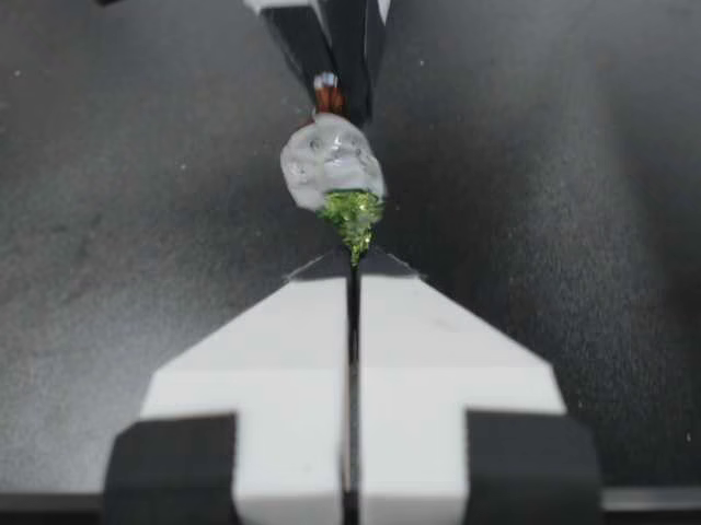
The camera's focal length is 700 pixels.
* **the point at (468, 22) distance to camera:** 0.444 m
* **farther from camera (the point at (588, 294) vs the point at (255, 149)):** the point at (255, 149)
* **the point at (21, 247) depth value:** 0.437 m
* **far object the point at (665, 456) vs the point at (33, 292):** the point at (33, 292)
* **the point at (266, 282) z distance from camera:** 0.391 m
